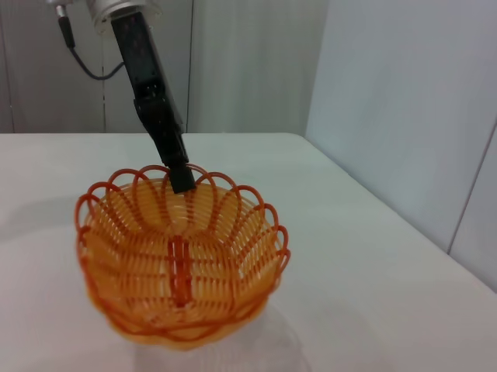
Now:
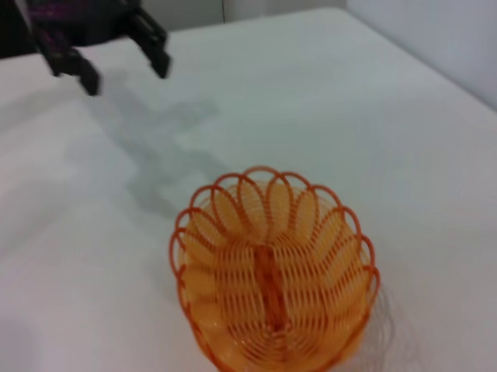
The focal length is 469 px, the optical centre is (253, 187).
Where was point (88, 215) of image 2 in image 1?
[25, 307]
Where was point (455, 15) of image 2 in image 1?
[403, 157]
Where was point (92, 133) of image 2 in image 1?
[43, 221]
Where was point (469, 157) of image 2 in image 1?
[415, 288]
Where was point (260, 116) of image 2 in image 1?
hidden
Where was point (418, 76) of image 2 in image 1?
[368, 206]
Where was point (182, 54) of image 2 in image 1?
[149, 157]
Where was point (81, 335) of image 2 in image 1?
out of view
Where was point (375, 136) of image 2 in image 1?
[328, 256]
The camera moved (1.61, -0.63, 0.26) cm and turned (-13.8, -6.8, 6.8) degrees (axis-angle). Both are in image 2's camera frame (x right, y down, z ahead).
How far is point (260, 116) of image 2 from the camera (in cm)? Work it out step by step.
Match in image 1: hidden, so can't triangulate
Estimated depth ≈ 58.0 cm
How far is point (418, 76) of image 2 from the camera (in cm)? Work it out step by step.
Match in image 1: (368, 206)
Lens distortion: small
Without the rotation = (368, 206) rotated by (13.8, 6.8, -6.8) degrees = (427, 72)
Shift in x = 427 - 418 = 9 px, too small to triangulate
Estimated depth ≈ 65.6 cm
